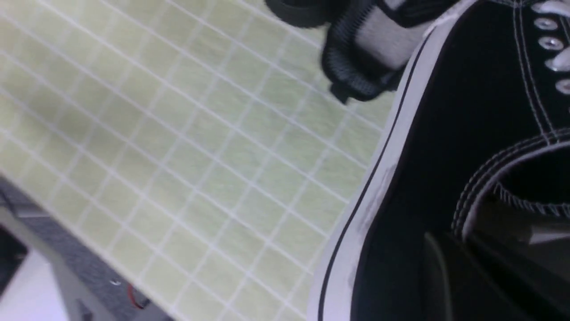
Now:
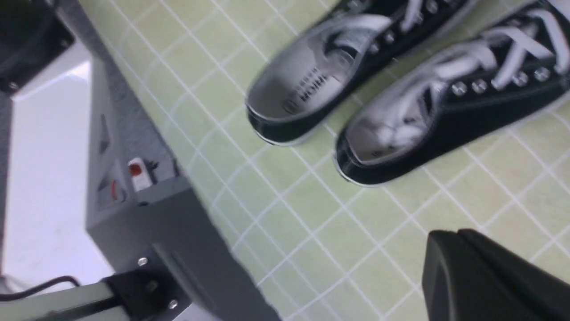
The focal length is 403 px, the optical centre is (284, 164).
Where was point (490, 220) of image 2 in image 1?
out of view
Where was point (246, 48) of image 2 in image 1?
[182, 232]
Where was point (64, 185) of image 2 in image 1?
out of view
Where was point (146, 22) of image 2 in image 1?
[89, 226]
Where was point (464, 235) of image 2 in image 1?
on the gripper
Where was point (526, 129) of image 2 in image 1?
hidden
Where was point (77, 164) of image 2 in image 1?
out of view
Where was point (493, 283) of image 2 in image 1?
on the gripper
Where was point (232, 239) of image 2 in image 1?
out of view
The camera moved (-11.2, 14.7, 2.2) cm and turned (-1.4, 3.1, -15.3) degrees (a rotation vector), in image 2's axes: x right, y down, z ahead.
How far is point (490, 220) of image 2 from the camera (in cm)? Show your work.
Same point in image 1: out of view, so can't triangulate
Depth: about 36.2 cm
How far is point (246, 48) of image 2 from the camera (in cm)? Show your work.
Same point in image 1: (182, 232)
Lens distortion: small
Without the rotation = (182, 232) rotated by (1.4, -3.1, 15.3) degrees = (146, 190)
Shift in y = 190 - 48 = 142 px
Pixels from centre = 190 - 164 = 26 px
Depth = (focal length * move down - pixels from centre * move ahead) / shift = (403 * 14.7 - 26 * 2.2) / 142 = (5924.1 - 57.2) / 142 = 5866.9 / 142 = 41.3 cm
